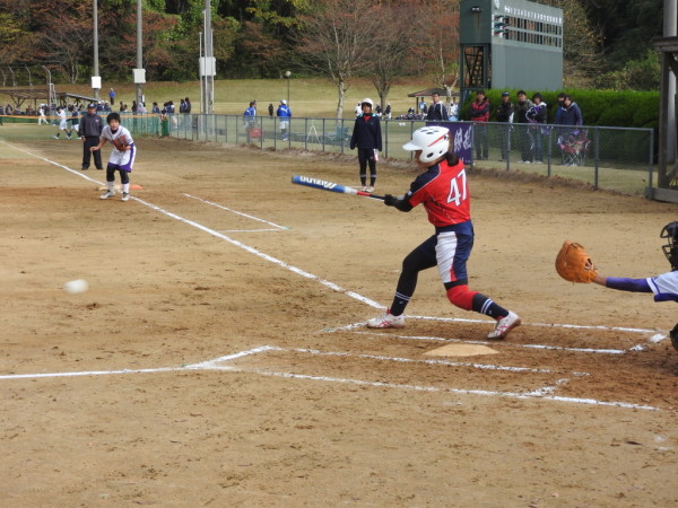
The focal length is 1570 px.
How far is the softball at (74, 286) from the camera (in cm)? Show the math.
Endpoints: (63, 289), (88, 284)
Actual size ≈ 18.4 cm
Size in pixels = √((88 − 63)² + (289 − 284)²) = 25 px
Distance = focal length × actual size / size in pixels = 1570 × 18.4 / 25 = 1155.5 cm
